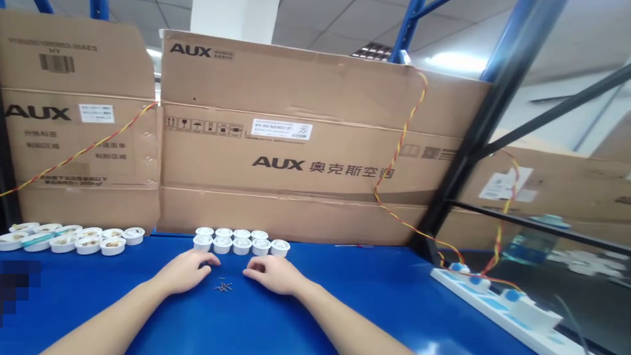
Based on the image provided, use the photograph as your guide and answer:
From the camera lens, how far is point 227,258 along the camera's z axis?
0.446 m

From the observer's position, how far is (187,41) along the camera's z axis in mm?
349

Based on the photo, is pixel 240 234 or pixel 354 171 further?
pixel 354 171

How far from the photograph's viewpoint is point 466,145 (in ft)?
2.349

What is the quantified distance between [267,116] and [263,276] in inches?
17.68

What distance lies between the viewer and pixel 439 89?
62.1 cm

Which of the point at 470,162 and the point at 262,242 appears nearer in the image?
the point at 262,242

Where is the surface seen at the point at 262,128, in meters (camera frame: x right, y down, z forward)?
(-0.122, -0.153, 0.469)

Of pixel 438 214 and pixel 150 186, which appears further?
pixel 438 214

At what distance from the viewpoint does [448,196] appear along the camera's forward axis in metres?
0.757

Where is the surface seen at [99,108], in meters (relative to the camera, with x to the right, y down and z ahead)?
(-0.445, -0.199, 0.304)

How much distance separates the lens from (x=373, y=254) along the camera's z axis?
696 mm

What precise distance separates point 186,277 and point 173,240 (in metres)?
0.219

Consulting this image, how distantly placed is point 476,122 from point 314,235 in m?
0.576

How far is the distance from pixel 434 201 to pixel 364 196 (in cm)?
23.1

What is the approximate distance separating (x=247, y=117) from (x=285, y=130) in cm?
10.1

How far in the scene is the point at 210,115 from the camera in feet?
1.364

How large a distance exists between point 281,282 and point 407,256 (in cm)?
48.2

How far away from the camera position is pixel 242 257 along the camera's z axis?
1.531 ft

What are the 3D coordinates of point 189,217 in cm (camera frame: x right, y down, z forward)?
(-33.7, 15.0, 48.1)

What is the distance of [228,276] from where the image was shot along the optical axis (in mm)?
386
